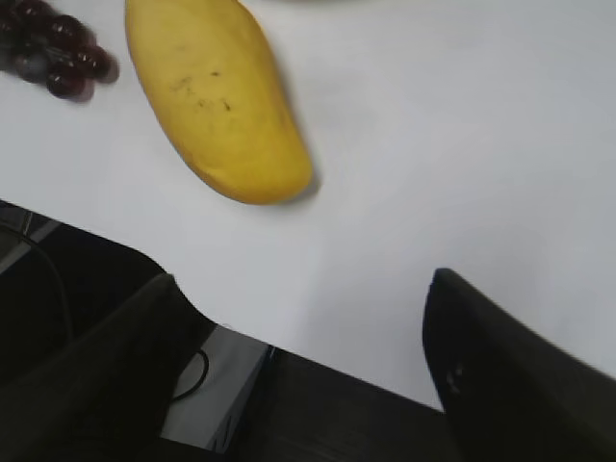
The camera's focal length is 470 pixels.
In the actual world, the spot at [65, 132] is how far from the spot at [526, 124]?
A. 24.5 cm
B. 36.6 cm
A.
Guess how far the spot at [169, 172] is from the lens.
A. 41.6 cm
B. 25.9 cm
B.
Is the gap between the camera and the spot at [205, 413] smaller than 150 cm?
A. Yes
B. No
A.
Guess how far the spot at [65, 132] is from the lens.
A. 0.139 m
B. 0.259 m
B.
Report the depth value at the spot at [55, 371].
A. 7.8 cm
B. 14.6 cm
A.
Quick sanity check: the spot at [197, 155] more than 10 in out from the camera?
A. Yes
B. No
B.
